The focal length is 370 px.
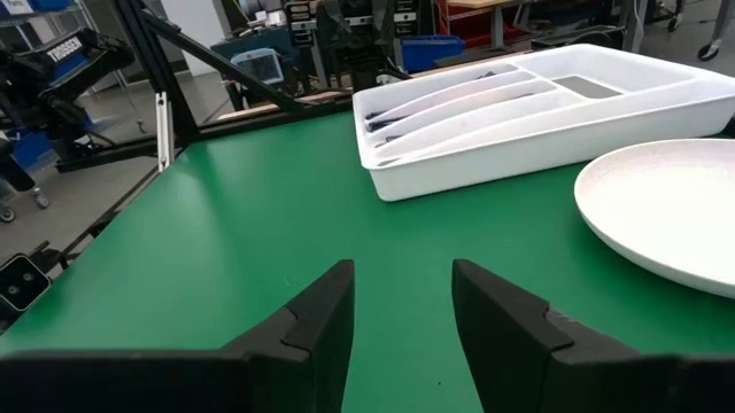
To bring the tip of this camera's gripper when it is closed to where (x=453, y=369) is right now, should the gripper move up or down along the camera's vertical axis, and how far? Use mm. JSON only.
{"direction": "down", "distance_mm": 78}

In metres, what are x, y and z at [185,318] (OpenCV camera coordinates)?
(-0.152, 0.090, 0.304)

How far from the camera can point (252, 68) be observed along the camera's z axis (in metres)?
2.61

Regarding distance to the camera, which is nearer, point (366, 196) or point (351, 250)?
point (351, 250)

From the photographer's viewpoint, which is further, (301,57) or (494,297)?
(301,57)

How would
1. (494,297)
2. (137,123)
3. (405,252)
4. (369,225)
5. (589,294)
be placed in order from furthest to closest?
(137,123) > (369,225) > (405,252) > (589,294) > (494,297)

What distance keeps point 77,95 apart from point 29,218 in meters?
3.09

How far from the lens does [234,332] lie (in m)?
0.28

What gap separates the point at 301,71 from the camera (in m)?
2.69

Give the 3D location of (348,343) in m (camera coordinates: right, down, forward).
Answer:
(-0.005, 0.033, 0.090)

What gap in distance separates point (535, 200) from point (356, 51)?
0.45 meters

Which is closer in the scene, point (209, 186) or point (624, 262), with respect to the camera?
point (624, 262)

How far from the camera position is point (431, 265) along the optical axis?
0.30 meters

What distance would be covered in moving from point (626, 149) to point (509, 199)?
11.2 centimetres

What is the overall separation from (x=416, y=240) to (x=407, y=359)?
12.2 centimetres

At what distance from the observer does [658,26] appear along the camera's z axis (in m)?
3.66

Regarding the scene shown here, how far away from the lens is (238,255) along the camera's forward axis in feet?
1.20

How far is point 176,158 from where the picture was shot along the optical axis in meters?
0.65

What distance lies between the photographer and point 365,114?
0.60 metres

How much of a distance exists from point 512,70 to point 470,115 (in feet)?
0.59

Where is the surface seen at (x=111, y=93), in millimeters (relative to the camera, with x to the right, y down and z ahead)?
(-3247, -1454, 4640)

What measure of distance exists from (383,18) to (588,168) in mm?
329

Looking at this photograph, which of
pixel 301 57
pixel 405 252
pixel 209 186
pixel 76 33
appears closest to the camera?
pixel 405 252

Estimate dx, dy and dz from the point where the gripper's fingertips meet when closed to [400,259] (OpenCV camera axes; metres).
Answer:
(0.015, 0.025, 0.206)

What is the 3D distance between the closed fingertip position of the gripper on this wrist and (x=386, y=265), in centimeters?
20.6

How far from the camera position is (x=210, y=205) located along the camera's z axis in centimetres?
47.1

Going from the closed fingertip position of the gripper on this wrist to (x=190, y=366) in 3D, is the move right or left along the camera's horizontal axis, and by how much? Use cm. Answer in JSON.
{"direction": "left", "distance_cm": 2.8}
